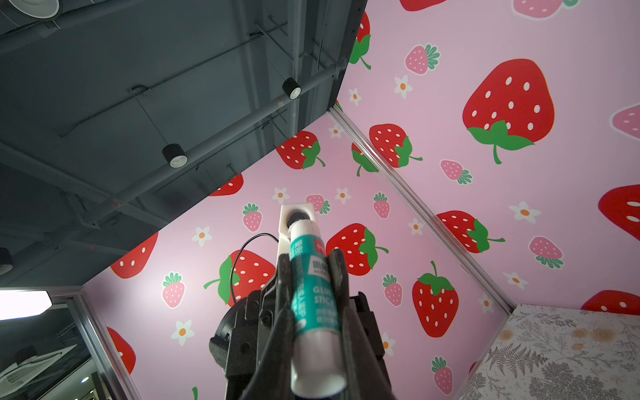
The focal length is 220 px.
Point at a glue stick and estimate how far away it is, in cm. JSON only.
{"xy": [318, 377], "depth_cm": 7.4}
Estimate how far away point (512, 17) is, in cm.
39.4
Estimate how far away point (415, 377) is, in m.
0.682
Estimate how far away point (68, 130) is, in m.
1.899
